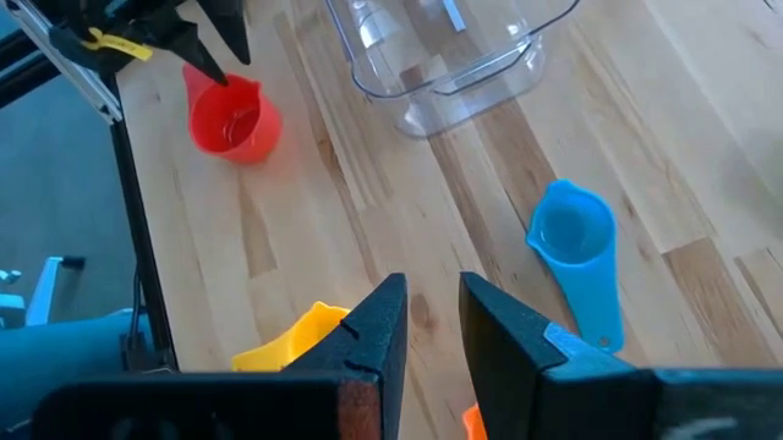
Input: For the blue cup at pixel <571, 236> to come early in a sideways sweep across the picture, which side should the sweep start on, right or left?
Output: Right
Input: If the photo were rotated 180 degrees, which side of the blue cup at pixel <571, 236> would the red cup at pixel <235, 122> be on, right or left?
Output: Right
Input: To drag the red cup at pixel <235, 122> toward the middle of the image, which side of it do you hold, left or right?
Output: Right
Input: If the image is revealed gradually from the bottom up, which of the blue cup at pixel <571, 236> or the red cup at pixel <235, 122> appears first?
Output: The blue cup
